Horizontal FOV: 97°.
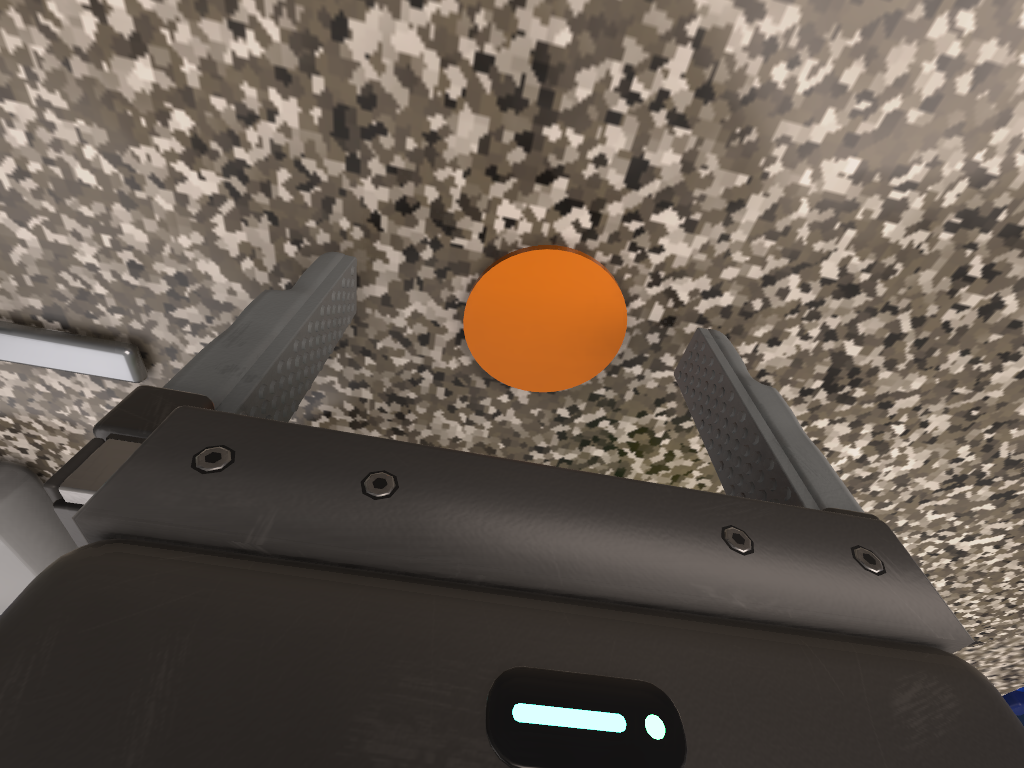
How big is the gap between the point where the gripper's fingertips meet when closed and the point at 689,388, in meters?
0.058

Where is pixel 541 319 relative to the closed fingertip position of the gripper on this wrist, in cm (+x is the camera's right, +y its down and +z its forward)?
(0.6, -0.2, 1.5)

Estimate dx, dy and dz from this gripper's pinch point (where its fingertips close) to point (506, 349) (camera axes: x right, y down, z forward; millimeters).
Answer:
(-7, 8, 23)

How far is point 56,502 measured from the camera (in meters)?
0.062

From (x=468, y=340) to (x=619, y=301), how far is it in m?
0.057

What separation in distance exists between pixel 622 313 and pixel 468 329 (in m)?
0.056

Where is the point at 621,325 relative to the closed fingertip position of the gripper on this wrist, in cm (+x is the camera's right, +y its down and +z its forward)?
(3.5, 0.0, 1.5)

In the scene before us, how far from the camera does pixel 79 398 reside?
0.199m

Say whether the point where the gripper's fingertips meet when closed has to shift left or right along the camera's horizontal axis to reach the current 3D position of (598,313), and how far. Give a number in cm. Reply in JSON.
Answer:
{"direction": "right", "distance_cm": 2.6}

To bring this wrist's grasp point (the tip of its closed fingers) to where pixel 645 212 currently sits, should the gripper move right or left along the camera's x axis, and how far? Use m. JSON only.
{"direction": "right", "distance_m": 0.038}

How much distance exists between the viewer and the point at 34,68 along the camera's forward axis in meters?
0.126

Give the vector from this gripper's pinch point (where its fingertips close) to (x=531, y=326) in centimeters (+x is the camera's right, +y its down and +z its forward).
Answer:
(0.2, 0.0, 1.6)

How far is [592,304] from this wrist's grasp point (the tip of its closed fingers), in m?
0.027

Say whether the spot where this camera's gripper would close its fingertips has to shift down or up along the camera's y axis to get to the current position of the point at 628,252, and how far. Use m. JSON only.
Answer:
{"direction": "up", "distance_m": 0.023}

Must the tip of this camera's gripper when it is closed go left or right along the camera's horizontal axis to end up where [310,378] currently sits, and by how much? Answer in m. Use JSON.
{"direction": "left", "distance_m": 0.057}

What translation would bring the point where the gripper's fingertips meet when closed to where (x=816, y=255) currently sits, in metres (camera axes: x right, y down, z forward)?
(0.097, -0.022, 0.002)

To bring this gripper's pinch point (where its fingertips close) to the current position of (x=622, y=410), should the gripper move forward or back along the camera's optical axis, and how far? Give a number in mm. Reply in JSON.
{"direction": "forward", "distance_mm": 45}

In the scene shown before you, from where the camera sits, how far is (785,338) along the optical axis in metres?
0.173

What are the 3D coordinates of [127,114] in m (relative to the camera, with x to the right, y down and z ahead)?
(-0.112, -0.078, 0.132)

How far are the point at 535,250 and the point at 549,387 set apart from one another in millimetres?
58
